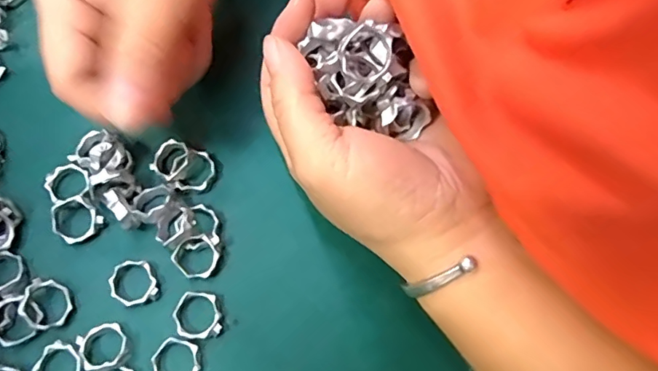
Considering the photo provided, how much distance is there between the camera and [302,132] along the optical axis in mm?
185

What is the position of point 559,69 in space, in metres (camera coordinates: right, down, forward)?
(0.068, -0.034, 0.155)

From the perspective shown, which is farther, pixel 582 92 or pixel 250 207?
pixel 250 207

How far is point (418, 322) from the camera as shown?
22.5cm

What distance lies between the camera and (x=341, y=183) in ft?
0.599

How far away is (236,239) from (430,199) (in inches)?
3.81

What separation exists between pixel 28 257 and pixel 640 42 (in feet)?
0.826

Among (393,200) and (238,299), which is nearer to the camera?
(393,200)

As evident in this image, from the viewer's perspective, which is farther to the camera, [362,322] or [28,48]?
[28,48]

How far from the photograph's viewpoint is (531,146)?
0.160 m

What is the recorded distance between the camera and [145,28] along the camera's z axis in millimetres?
180

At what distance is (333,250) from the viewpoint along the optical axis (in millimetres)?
235

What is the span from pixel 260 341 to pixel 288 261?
38 mm

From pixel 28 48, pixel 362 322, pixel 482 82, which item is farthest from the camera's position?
pixel 28 48

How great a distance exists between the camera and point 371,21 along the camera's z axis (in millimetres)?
202

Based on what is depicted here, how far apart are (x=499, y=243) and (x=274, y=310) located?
101mm

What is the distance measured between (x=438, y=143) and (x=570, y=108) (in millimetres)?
63

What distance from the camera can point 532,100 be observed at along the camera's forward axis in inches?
6.33

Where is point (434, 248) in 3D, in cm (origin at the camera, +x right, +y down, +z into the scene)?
(3.9, 2.3, 19.0)

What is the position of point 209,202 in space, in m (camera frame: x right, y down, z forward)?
(-0.058, 0.009, 0.241)

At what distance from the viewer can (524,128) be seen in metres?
0.162

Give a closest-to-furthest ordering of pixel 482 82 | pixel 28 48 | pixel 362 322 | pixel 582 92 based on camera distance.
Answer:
1. pixel 582 92
2. pixel 482 82
3. pixel 362 322
4. pixel 28 48

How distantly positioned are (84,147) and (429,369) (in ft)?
0.639
